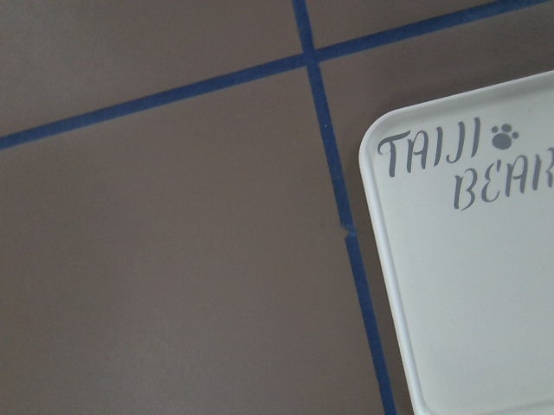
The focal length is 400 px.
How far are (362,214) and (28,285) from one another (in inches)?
11.32

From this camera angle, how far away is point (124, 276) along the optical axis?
0.337m

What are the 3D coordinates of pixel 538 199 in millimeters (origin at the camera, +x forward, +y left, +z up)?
(307, -200, 8)

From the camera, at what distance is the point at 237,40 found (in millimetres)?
310

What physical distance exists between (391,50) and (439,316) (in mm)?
210

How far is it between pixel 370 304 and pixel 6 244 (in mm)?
309

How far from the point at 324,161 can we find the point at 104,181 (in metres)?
0.179

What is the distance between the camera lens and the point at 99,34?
1.035 ft

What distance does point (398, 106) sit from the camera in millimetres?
308

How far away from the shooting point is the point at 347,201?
31.8cm

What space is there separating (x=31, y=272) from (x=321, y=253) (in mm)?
246

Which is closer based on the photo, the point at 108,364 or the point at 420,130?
the point at 420,130

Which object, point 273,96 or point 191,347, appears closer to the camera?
point 273,96

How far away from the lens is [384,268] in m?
0.315

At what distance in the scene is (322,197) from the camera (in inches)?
12.56

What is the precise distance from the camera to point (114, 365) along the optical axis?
1.134 ft

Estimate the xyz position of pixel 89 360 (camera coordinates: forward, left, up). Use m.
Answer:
(0.346, 0.162, -0.130)

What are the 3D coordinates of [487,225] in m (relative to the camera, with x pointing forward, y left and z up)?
(0.311, -0.163, -0.012)

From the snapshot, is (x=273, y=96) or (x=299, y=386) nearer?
(x=273, y=96)

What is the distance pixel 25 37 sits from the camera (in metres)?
0.320

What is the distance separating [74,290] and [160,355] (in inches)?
3.61
